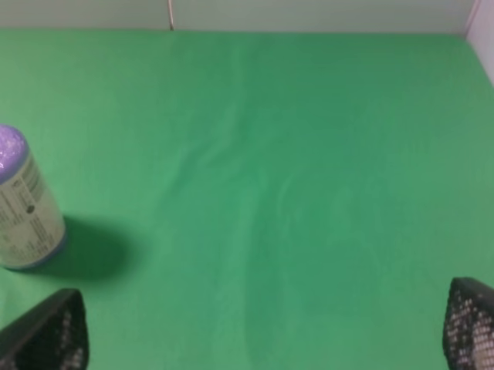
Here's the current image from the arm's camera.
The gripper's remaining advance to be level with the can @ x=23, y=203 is 216 millimeters.
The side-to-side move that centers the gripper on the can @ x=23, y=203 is 167 millimeters to the left.
